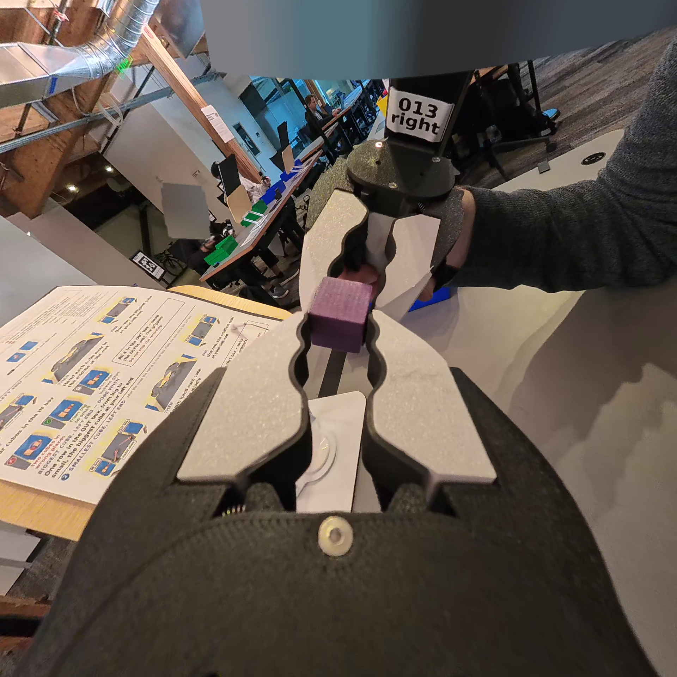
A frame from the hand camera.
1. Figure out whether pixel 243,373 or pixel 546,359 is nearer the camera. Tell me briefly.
The nearer one is pixel 243,373.
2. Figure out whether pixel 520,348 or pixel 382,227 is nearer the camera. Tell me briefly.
The nearer one is pixel 382,227.
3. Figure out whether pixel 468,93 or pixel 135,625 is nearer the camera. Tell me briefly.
The nearer one is pixel 135,625.
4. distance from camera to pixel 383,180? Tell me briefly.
It's about 182 millimeters away.
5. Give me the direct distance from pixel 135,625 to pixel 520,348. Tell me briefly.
I'd say 448 millimeters.
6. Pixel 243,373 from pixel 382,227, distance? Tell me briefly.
Straight line: 156 millimeters.
